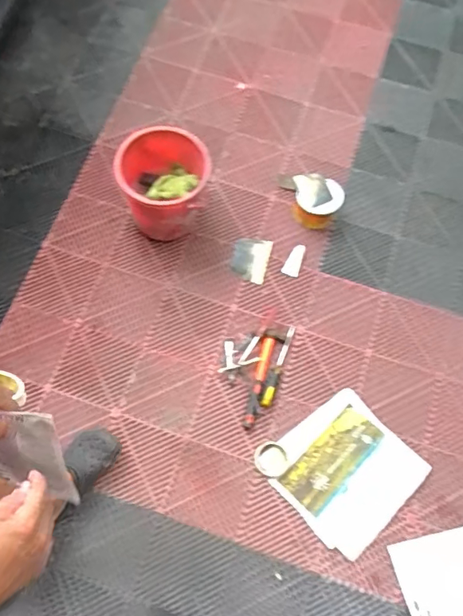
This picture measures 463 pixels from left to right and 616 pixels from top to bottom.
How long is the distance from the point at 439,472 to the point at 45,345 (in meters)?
1.125

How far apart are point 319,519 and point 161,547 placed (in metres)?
0.400

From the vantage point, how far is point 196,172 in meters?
1.523

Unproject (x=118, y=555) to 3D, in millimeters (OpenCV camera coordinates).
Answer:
(-278, 609, 1140)

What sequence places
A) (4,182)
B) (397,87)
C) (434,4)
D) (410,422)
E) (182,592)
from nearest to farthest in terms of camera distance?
1. (182,592)
2. (410,422)
3. (4,182)
4. (397,87)
5. (434,4)

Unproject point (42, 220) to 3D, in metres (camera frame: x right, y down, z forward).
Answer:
(-0.611, -0.282, 1.571)

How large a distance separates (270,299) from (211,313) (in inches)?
7.03

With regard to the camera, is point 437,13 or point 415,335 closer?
point 415,335

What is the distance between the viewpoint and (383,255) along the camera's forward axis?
1.562 m

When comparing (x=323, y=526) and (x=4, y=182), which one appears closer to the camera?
(x=323, y=526)

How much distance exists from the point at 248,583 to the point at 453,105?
163.7cm

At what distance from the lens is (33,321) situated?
54.82 inches

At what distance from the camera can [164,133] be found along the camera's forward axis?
1441mm

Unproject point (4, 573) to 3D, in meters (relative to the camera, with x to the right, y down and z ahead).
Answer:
(-0.220, 0.258, 0.439)

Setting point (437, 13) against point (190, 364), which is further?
point (437, 13)

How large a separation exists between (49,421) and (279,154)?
1339 millimetres

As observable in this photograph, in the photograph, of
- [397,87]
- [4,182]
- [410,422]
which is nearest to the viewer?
[410,422]

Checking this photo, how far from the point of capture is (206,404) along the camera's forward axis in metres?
1.314

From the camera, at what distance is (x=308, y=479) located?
1234 millimetres

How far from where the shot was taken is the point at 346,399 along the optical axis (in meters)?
1.338

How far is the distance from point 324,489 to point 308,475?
5.0 centimetres

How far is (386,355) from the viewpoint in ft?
4.678

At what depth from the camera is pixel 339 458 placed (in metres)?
1.266
